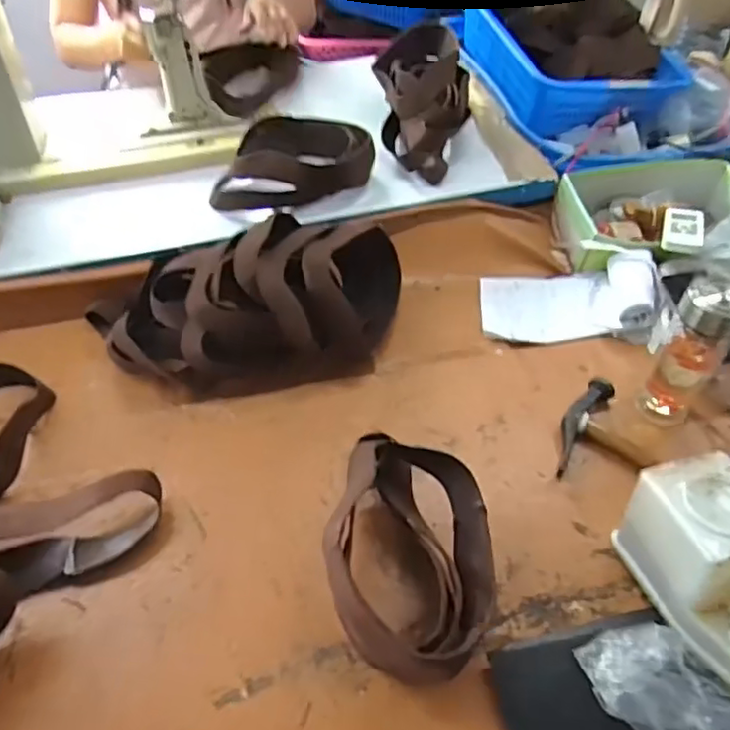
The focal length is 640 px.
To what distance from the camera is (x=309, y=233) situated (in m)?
0.837

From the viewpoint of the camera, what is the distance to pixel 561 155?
106.7 cm

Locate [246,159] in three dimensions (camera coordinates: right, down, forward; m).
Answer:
(-0.174, -0.301, 0.936)

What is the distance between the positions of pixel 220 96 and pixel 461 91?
424mm

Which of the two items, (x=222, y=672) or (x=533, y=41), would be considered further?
(x=533, y=41)

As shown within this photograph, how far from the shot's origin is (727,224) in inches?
34.44

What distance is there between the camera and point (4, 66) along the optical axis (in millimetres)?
933

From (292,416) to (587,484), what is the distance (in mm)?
375

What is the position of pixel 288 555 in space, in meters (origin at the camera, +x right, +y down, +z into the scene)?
(-0.085, 0.211, 0.707)

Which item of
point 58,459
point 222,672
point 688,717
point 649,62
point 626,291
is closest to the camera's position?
point 688,717

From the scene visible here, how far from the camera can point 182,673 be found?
2.063ft

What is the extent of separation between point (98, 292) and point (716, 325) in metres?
0.800

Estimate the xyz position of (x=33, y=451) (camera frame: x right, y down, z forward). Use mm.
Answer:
(-416, 109, 801)

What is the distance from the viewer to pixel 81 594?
0.674m

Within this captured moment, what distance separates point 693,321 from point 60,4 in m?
1.217

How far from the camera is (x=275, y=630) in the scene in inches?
25.80

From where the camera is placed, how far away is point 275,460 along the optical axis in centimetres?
79.1

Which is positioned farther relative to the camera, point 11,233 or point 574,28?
point 574,28

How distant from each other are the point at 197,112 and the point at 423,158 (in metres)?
0.389

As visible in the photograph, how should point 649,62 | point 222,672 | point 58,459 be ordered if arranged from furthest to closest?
point 649,62, point 58,459, point 222,672

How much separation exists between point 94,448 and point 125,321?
0.552 ft

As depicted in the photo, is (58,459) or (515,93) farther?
(515,93)

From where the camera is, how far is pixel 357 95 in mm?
1068
